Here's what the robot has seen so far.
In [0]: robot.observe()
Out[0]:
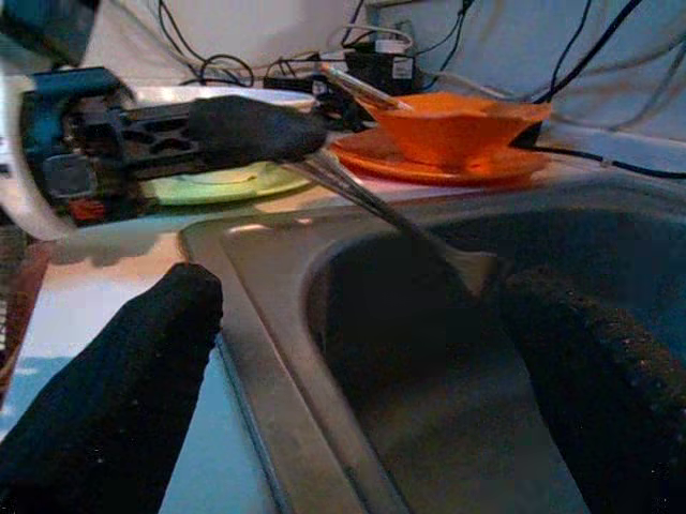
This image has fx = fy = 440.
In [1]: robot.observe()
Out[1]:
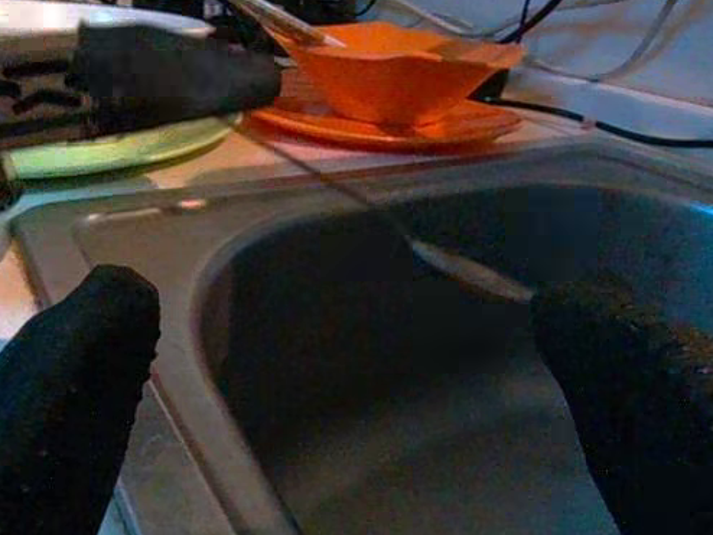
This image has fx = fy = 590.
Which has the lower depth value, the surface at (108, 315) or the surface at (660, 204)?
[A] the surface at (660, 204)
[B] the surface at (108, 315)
B
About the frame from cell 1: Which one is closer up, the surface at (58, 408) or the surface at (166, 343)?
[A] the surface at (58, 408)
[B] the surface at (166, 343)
A
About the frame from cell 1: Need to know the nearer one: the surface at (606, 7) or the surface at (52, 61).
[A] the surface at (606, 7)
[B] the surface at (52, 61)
B
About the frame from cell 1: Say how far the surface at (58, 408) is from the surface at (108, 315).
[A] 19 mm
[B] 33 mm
A
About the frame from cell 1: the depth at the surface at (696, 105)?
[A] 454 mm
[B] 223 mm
A
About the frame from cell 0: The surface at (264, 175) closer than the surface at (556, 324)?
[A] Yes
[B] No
B
